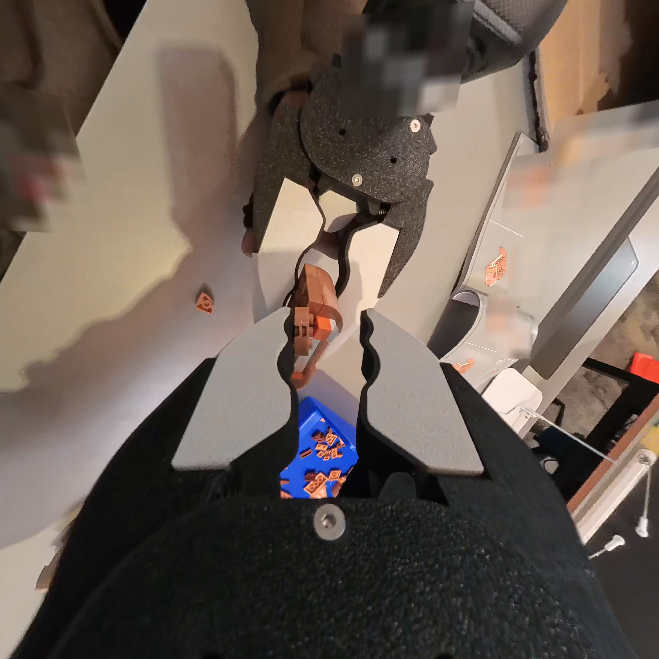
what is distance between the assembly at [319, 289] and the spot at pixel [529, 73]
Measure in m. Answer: Somewhere around 0.365m.
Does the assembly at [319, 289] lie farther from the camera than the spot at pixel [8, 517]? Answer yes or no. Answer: no
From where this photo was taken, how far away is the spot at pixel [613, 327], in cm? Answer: Around 217.9cm.
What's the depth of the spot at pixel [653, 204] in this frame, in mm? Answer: 445mm from the camera.
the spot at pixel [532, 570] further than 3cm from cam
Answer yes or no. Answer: yes
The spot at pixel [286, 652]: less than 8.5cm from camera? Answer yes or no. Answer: yes
